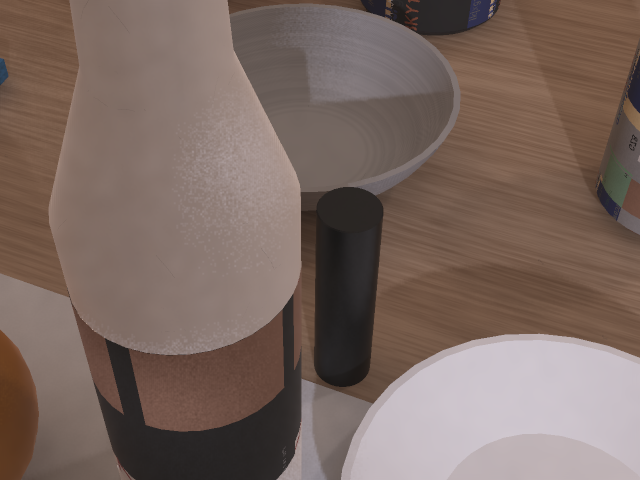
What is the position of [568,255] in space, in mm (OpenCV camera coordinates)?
(109, 7, 397)

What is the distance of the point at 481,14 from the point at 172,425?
1.170 feet

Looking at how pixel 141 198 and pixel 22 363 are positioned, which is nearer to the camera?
pixel 141 198

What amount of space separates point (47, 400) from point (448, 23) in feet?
0.999

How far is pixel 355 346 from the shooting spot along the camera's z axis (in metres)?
0.329

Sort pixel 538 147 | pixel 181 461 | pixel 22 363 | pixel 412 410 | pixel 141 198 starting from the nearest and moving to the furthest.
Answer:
pixel 141 198, pixel 181 461, pixel 22 363, pixel 412 410, pixel 538 147

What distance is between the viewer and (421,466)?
31.1 cm

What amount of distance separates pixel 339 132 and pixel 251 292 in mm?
252

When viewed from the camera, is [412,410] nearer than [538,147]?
Yes

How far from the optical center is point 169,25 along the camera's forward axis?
16.7 cm

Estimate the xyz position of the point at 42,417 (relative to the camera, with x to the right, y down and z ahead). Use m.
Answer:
(-0.103, 0.066, 0.334)

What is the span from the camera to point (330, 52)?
46.5 centimetres

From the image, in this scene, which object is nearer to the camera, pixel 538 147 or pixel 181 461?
pixel 181 461

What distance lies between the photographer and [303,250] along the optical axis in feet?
1.301

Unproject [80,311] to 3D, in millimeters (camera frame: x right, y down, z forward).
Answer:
(-58, 17, 217)

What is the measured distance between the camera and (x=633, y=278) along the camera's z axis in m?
0.387

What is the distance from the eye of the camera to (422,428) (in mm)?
318

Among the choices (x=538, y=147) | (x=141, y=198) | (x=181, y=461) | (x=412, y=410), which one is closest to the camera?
(x=141, y=198)

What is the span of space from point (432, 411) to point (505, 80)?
231 mm

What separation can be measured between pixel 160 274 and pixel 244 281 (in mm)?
19

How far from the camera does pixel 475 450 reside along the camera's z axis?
322mm

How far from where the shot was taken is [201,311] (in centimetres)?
20.2

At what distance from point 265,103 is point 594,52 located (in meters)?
0.192
